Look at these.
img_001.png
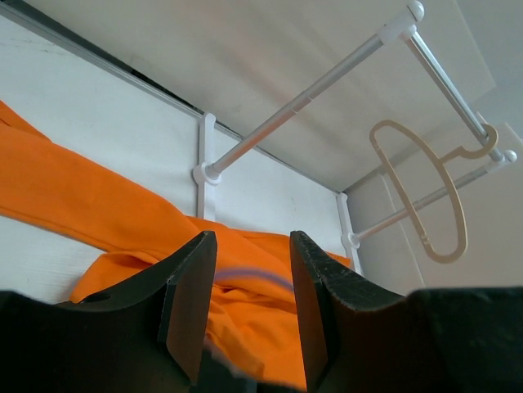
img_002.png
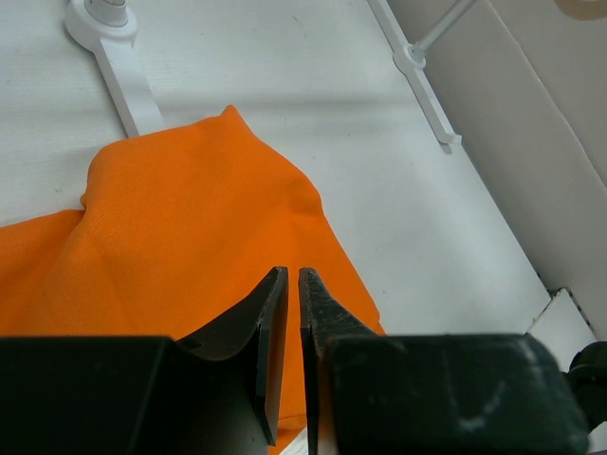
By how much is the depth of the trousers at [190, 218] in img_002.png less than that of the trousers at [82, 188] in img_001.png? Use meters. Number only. 0.200
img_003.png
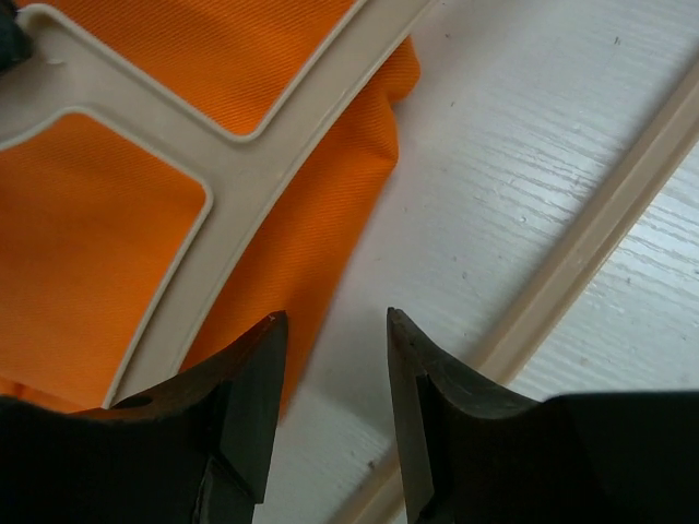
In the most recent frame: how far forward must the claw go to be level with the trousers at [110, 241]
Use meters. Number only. 0.043
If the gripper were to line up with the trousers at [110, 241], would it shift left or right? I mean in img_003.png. left
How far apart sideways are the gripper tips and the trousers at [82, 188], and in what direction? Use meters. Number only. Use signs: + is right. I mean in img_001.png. -0.265
